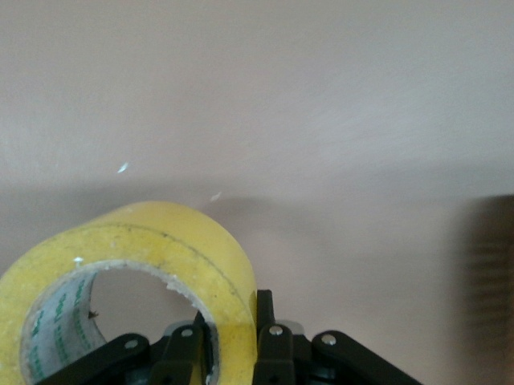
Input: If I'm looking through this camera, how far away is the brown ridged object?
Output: 9.8 inches
